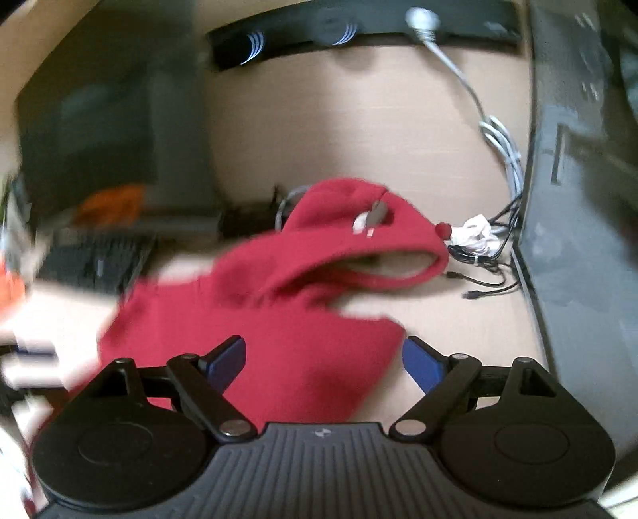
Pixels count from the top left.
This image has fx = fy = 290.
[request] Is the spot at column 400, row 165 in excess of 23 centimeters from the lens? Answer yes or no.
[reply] Yes
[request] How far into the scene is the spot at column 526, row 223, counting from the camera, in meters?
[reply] Around 0.340 meters.
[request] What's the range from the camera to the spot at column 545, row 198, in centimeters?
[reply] 28.7 centimeters.
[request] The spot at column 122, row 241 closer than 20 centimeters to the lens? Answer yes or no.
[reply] No
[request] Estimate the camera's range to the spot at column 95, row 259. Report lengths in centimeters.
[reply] I'd say 43.1 centimeters.
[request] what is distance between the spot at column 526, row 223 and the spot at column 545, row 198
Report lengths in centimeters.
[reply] Straight line: 5.8 centimeters.
